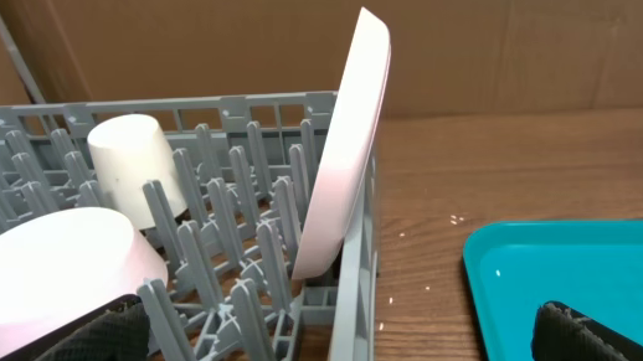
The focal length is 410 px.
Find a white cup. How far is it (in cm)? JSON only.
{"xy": [127, 142], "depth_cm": 33.7}
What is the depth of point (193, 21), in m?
0.559
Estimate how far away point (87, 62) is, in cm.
60.0
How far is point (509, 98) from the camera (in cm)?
59.2
